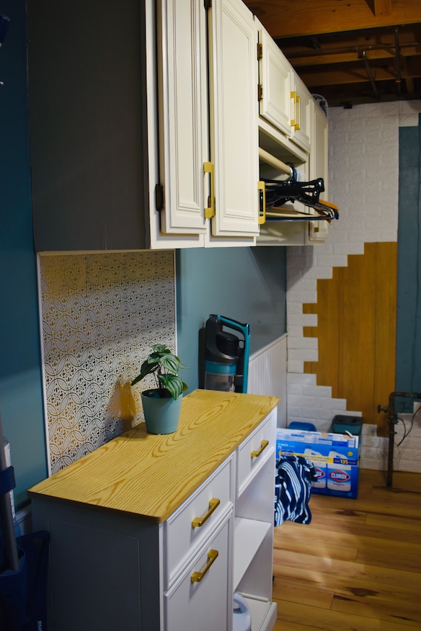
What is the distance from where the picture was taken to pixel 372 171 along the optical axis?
3804 millimetres

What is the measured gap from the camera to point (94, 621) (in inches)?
53.0

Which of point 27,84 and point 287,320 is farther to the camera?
point 287,320

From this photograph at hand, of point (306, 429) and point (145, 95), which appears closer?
point (145, 95)

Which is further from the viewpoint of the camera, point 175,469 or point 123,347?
point 123,347

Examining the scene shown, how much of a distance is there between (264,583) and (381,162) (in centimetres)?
272

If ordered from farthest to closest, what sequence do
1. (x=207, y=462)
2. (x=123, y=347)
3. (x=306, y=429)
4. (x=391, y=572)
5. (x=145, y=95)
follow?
(x=306, y=429) → (x=391, y=572) → (x=123, y=347) → (x=207, y=462) → (x=145, y=95)

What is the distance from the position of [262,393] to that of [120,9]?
7.97ft

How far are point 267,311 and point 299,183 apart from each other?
1.41 metres

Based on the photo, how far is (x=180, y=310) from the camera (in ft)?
7.37

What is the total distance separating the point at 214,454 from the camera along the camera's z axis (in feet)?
5.14

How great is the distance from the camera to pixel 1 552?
1.16m

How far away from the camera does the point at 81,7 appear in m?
1.33

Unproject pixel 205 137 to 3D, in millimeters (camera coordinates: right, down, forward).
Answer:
(-13, -485, 1552)

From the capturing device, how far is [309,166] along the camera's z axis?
9.38 feet

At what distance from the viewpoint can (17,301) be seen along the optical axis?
4.44ft

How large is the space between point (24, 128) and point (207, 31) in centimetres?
59

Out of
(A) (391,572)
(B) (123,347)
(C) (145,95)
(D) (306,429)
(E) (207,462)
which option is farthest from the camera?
(D) (306,429)

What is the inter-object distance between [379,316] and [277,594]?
6.61ft

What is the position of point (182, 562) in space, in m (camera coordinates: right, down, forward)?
(-0.07, 0.59, 1.37)

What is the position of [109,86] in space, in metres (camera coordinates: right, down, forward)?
(-0.23, -0.53, 1.31)

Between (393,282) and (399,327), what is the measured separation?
0.30m

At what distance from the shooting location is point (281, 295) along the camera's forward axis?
13.0ft
